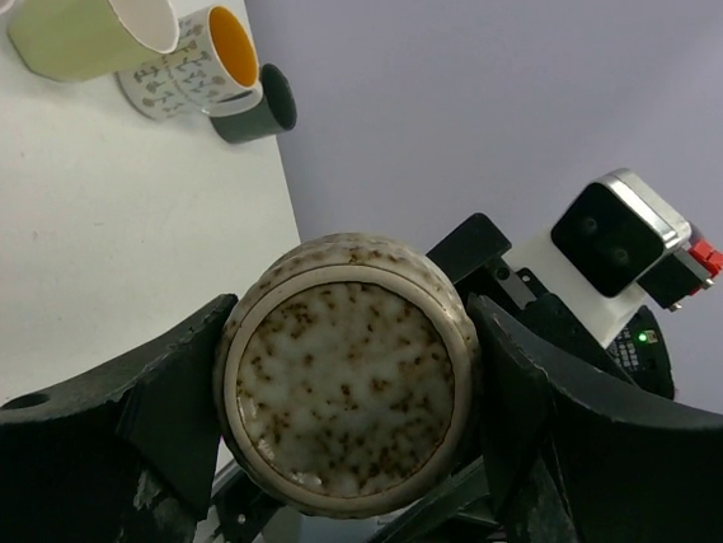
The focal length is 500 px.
Input: the speckled cup at 348,364 how wide
Answer in inches. Digits only.
Output: 2.4
Input: Which is farther away in this picture, the dark green cup at 272,116 or the speckled cup at 348,364?
Output: dark green cup
